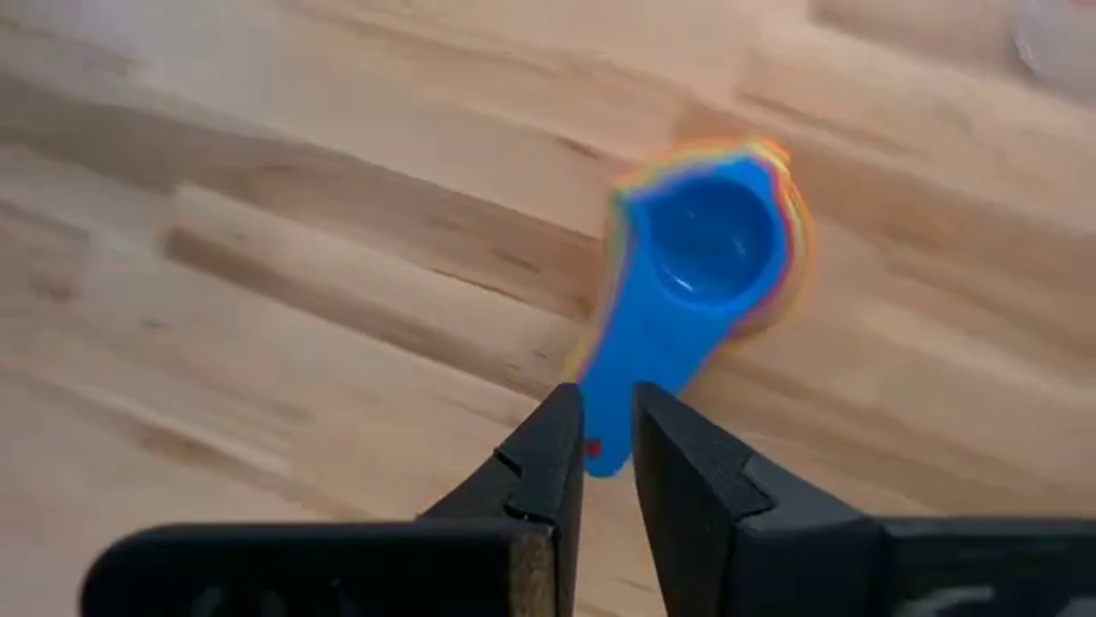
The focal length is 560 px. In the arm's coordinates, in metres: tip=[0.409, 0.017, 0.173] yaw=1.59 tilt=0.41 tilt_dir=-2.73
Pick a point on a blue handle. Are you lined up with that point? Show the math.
Blue handle: at (603, 386)
Going straight down, the gripper lands at: (632, 364)
Error right in the picture: about -0.010 m
Error up in the picture: about -0.009 m
Picture right, in the arm's axes = (cos(yaw), sin(yaw)) = (cos(1.59), sin(1.59)) = (-0.019, 1.000)
Picture up, in the arm's axes = (-sin(yaw), cos(yaw)) = (-1.000, -0.019)
Move = error right * picture right + error up * picture up = -0.010 * (-0.019, 1.000) + (-0.009) * (-1.000, -0.019) = (0.009, -0.010) m
Goal = tip + move = (0.409, 0.017) + (0.009, -0.010) = (0.418, 0.007) m
Distance to move = sqrt(0.009^2 + (-0.010)^2) = 0.013 m
Lined up (within 0.02 m)? 0.013 < 0.02, so yes
